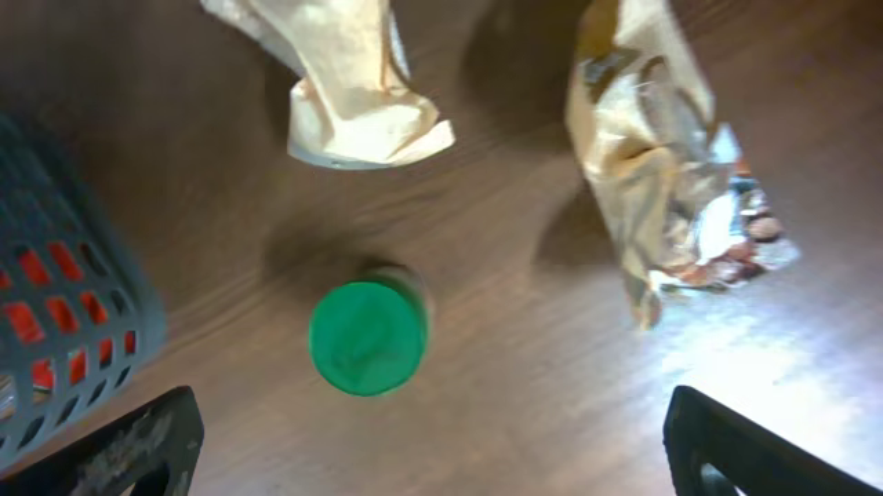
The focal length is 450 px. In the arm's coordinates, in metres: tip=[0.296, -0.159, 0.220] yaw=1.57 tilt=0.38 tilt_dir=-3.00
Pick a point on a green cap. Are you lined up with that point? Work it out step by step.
Green cap: at (369, 324)
Going straight down, the gripper lands at: (457, 278)
Error right in the picture ≈ -0.046 m
Error up in the picture ≈ -0.015 m
Picture right, in the arm's axes = (cos(yaw), sin(yaw)) = (cos(1.57), sin(1.57)) = (0.001, 1.000)
Picture up, in the arm's axes = (-sin(yaw), cos(yaw)) = (-1.000, 0.001)
Move = error right × picture right + error up × picture up = -0.046 × (0.001, 1.000) + (-0.015) × (-1.000, 0.001) = (0.015, -0.046) m
New position = tip + move = (0.296, -0.159) + (0.015, -0.046) = (0.311, -0.205) m
Distance to move = √(0.015² + (-0.046)²) = 0.048 m
Lined up (within 0.02 m)? 0.048 ≥ 0.02, so no
